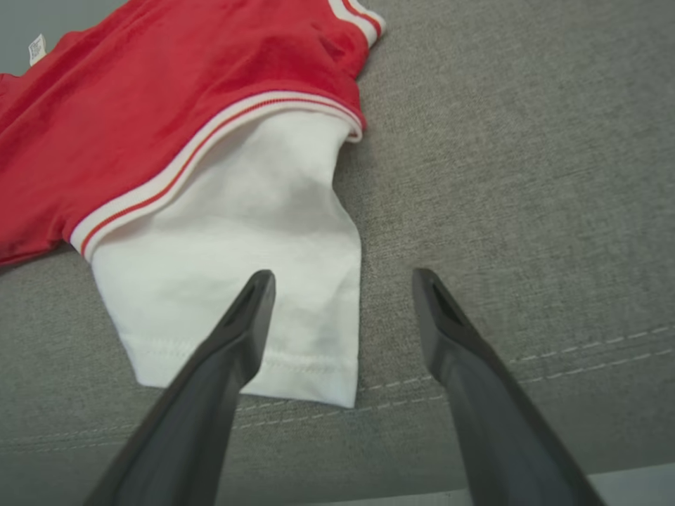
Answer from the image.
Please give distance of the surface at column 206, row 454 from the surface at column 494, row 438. 5.6 cm
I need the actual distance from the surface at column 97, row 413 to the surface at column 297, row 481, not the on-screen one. 9.1 cm
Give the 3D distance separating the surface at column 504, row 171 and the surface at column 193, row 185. 11.8 cm
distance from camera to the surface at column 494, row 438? 6.3 cm
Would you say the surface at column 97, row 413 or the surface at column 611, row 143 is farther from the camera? the surface at column 97, row 413
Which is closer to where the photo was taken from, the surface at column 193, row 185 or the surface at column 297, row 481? the surface at column 297, row 481
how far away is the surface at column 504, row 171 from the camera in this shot 12.3 cm
